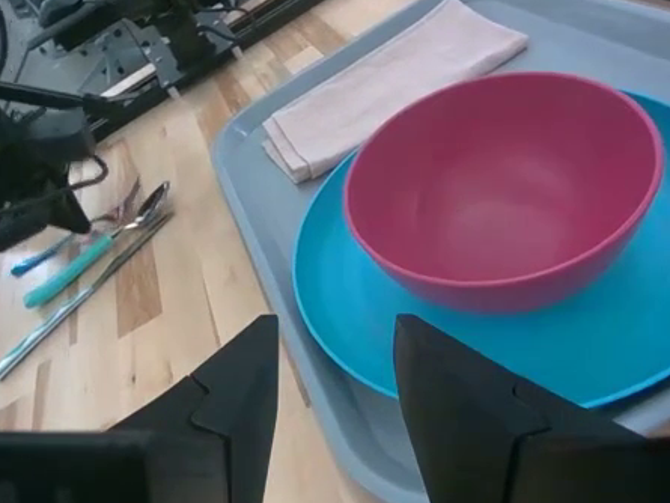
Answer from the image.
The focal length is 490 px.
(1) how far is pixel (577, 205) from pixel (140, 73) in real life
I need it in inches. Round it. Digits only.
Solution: 30
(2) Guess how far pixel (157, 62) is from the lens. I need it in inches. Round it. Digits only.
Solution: 28
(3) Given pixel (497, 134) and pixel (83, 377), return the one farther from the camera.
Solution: pixel (83, 377)
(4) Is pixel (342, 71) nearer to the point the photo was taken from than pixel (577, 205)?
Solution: nope
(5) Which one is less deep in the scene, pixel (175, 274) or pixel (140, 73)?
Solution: pixel (175, 274)
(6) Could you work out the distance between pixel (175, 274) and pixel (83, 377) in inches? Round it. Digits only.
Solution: 4
